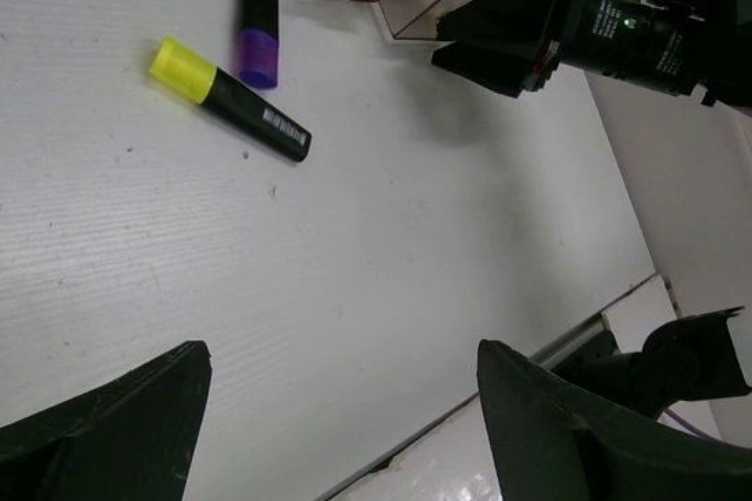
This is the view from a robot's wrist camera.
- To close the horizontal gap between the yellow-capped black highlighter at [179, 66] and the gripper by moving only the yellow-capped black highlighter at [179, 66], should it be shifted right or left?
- right
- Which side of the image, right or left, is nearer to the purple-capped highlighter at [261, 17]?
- left
